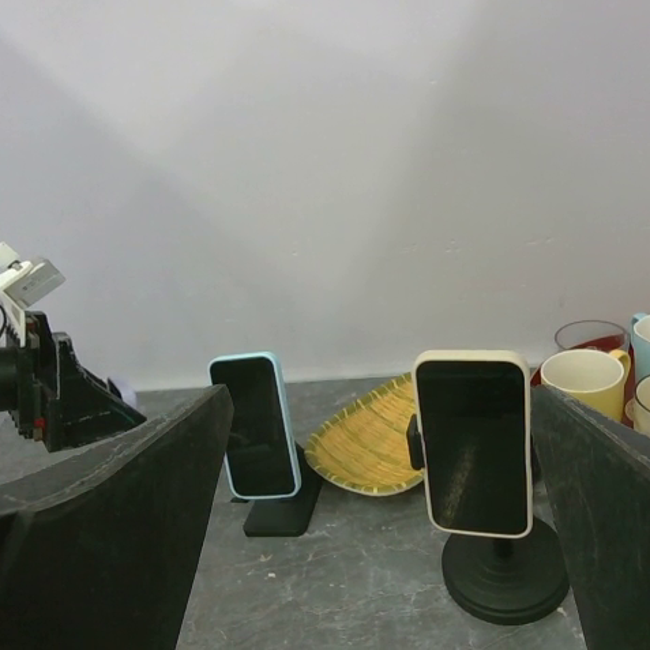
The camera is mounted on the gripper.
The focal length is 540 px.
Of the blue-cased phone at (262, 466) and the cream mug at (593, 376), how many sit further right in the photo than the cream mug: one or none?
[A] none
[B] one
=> A
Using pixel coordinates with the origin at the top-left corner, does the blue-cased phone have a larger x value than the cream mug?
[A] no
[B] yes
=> A
